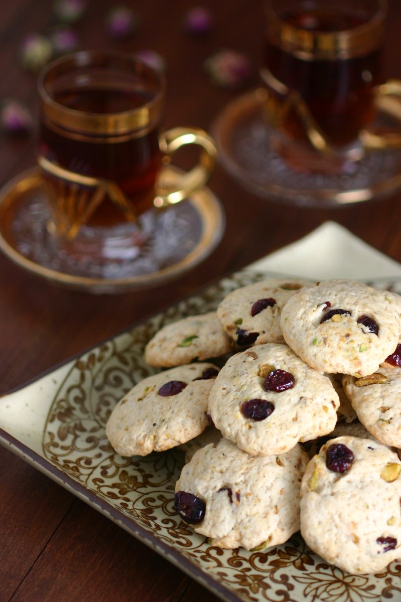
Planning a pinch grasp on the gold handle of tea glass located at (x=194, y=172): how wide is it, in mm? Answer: roughly 25 mm
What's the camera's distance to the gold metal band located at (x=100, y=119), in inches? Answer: roughly 18.0 in
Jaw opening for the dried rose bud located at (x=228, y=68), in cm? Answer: roughly 2.1 cm
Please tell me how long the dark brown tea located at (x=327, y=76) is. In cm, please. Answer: roughly 6.6 cm
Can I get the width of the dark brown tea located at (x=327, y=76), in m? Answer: roughly 0.043 m
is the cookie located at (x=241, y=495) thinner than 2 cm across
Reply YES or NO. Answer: NO
